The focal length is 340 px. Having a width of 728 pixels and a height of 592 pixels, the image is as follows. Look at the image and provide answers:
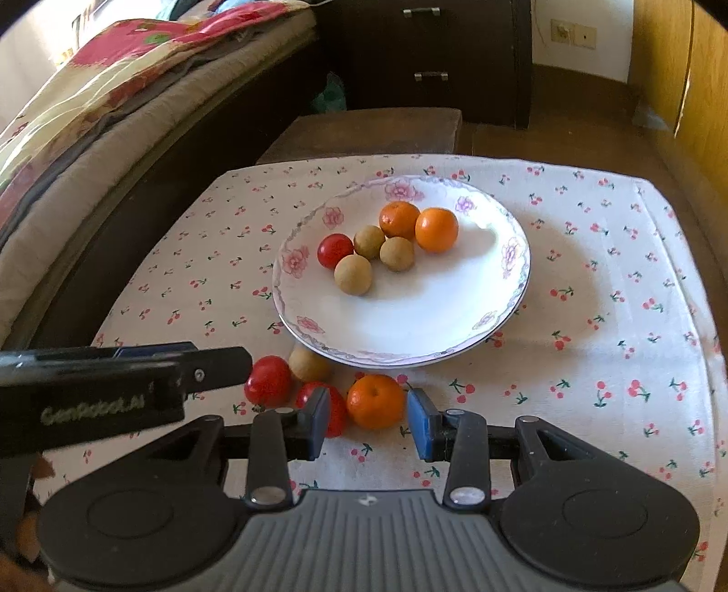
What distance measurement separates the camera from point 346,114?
18.16 inches

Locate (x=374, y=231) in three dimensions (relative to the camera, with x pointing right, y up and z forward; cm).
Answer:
(0.6, 6.6, 25.3)

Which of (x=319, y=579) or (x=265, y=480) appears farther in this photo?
(x=265, y=480)

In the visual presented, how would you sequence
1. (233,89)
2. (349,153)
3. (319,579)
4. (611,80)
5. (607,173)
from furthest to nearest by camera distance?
(611,80) > (233,89) > (349,153) > (607,173) > (319,579)

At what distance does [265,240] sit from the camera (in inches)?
12.57

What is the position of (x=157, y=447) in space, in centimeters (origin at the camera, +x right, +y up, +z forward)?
(-5.4, -3.4, 7.2)

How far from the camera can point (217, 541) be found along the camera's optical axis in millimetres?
43

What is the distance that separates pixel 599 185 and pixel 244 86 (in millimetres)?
596

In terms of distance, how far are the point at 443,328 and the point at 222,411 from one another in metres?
0.163

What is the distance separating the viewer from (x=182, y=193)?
41.9 cm

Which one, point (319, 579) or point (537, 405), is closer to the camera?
point (319, 579)

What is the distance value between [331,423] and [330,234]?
14.1cm

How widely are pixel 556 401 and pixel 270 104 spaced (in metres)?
0.688

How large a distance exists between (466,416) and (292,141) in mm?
470

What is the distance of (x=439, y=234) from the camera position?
24.1 centimetres

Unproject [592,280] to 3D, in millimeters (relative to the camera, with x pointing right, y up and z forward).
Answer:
(172, 29, 218)

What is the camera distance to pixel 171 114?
365mm

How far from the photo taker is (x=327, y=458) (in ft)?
0.633

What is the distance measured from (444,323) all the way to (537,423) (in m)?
0.136

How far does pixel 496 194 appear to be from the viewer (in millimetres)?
292

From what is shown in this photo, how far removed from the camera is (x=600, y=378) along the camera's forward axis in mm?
179

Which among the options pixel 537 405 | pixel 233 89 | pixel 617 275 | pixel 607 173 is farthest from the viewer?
pixel 233 89

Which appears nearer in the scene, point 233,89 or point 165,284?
point 165,284
